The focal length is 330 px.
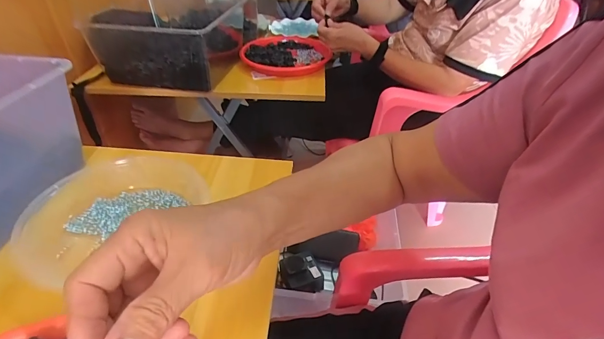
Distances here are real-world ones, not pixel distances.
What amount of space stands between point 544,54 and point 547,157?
7.8cm

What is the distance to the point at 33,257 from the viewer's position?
1.078ft

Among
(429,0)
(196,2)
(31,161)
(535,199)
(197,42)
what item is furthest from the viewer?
(196,2)

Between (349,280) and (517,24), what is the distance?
23.89 inches

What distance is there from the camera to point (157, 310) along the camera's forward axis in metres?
0.17

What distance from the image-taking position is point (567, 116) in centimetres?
21.0

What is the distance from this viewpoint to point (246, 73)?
83.4 centimetres

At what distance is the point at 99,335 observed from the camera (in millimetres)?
163

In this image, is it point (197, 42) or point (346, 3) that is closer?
point (197, 42)

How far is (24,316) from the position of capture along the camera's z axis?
0.32 metres

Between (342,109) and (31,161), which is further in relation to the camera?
(342,109)

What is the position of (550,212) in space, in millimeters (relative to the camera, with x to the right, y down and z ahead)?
(153, 27, 204)

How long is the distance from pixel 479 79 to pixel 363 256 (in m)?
0.58

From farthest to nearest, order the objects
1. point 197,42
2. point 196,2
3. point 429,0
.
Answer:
1. point 196,2
2. point 429,0
3. point 197,42

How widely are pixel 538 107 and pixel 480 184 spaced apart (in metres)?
0.09

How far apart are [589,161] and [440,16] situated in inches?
26.65

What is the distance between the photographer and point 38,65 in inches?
16.62

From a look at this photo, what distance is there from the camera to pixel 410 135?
1.224 feet

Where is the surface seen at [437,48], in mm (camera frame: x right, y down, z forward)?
(320, -284, 777)

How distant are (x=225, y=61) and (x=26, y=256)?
0.68 m

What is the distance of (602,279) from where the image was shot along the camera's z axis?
0.17 m

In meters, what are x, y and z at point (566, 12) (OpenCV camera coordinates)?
(0.550, -0.327, 0.687)

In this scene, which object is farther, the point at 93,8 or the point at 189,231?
the point at 93,8
